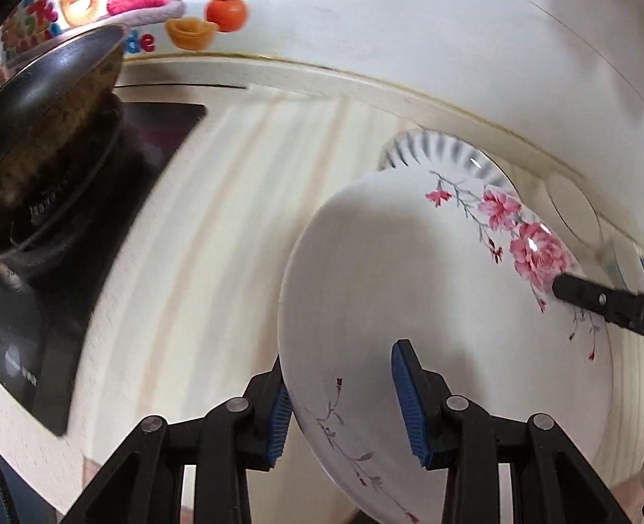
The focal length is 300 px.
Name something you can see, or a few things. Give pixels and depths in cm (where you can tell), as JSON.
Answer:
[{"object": "dark wok", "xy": [39, 102]}, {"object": "tabletop", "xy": [208, 241], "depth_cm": 24.7}, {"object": "black stove", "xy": [54, 251]}, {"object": "white floral plate", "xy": [428, 328], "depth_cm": 15.3}]

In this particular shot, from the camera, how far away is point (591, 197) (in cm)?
35.8

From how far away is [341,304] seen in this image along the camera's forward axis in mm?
137

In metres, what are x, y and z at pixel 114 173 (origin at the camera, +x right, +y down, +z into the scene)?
(-0.230, -0.098, 0.257)

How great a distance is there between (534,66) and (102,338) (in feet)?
1.800

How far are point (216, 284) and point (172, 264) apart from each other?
47 mm

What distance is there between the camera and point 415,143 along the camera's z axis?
0.314 meters

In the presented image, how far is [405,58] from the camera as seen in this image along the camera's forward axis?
0.295 m

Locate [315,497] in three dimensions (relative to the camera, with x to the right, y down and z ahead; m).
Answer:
(-0.008, 0.173, 0.168)

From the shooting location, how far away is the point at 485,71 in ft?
0.902

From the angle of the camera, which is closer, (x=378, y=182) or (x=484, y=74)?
(x=378, y=182)

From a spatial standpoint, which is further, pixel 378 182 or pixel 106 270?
pixel 106 270

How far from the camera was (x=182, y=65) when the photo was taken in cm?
32.9

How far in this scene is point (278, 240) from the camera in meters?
0.255

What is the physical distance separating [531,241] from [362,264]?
0.125 meters

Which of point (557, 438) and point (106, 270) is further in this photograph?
point (106, 270)

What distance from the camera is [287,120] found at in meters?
0.328

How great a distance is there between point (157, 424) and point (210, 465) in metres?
0.025
